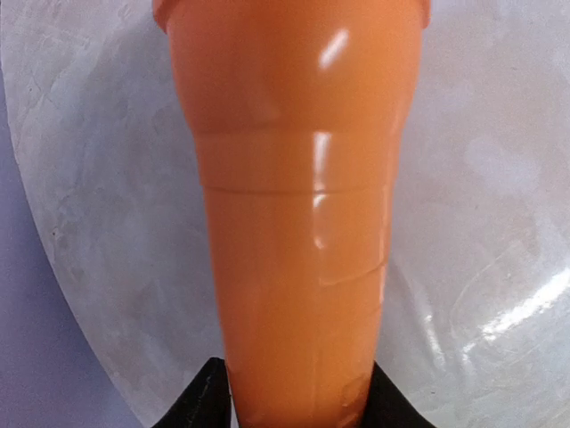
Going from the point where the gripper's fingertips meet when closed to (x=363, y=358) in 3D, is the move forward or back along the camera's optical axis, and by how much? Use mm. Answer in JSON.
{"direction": "back", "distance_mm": 24}

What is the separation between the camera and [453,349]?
87 mm

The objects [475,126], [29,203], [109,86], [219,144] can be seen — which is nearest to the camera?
[219,144]

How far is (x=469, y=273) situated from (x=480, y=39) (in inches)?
2.87

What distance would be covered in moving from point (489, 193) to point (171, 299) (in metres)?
0.118

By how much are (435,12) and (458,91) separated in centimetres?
2.7

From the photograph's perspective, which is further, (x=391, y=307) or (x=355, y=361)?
(x=391, y=307)

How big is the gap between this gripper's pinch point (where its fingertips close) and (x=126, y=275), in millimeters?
79

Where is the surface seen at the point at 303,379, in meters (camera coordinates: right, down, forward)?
(0.004, 0.037, 0.064)

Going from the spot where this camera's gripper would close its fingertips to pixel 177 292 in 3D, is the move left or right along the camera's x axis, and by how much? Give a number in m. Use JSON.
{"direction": "left", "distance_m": 0.043}

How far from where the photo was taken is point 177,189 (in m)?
0.109

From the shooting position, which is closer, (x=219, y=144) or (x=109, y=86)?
(x=219, y=144)

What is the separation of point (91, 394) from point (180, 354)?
10.3cm

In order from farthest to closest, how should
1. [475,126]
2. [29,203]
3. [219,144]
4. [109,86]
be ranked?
[29,203]
[109,86]
[475,126]
[219,144]

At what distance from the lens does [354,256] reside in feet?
0.204

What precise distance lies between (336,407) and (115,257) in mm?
107

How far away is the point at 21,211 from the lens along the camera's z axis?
0.168m

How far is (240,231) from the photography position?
60mm

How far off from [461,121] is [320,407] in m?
0.087

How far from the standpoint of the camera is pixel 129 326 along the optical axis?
0.125 meters

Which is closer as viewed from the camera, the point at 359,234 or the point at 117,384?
the point at 359,234

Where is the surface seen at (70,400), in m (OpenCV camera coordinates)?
(-0.133, 0.115, 0.138)

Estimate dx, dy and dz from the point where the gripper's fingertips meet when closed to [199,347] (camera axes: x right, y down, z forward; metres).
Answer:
(-0.036, 0.002, 0.020)

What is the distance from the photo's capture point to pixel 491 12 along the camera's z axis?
7.2 centimetres

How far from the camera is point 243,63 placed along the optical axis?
50 millimetres

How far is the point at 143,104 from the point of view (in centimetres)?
11.1

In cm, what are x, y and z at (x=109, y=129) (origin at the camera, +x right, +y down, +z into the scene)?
(-7.6, -3.6, 11.8)
